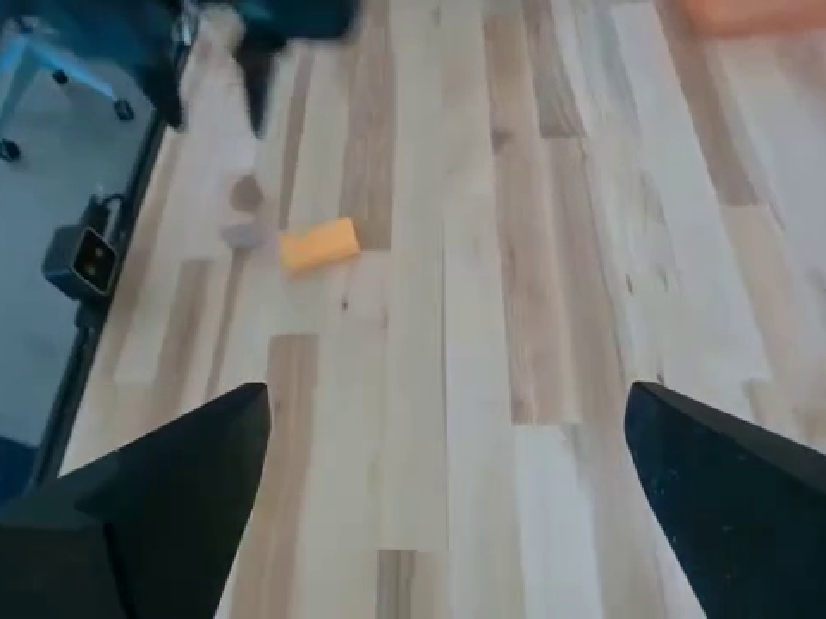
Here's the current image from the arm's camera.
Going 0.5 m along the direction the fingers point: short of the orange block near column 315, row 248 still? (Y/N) N
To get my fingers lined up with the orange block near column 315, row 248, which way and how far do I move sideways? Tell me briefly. 0.076 m left.
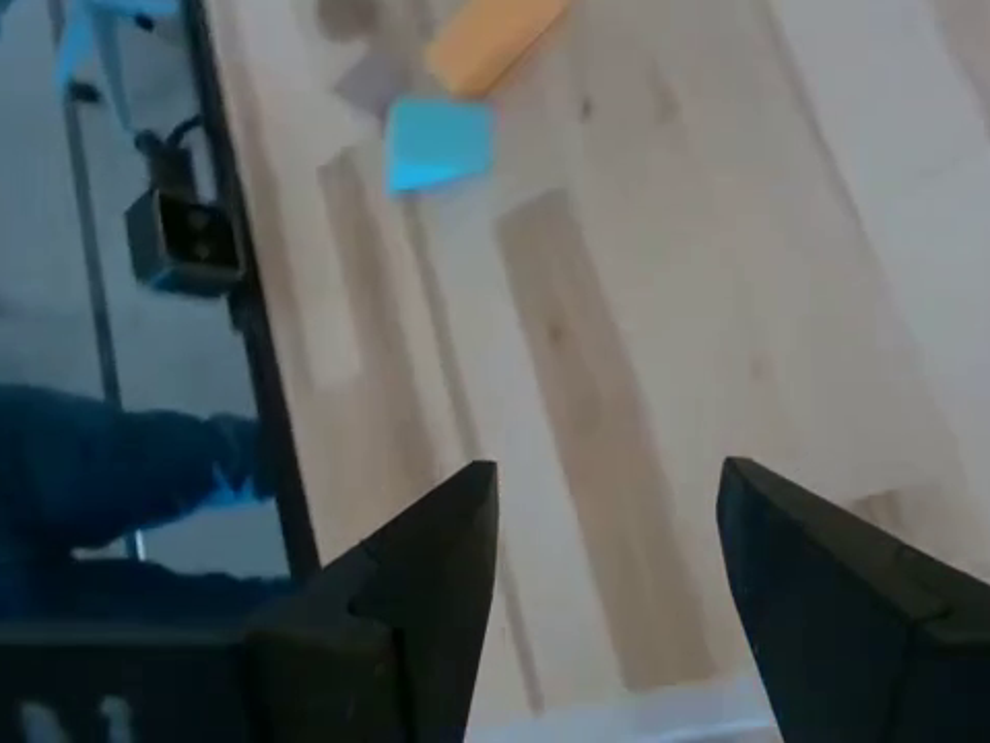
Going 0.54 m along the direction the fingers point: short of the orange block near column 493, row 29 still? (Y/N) N
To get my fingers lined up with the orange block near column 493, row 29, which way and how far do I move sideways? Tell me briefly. 0.033 m left.
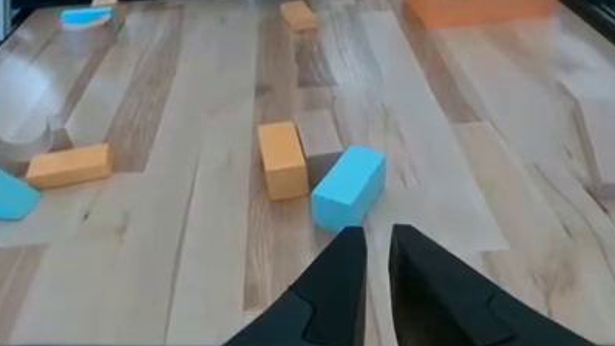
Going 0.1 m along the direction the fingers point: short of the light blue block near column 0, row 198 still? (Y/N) Y
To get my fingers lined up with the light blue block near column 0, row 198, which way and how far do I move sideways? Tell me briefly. 0.256 m left.
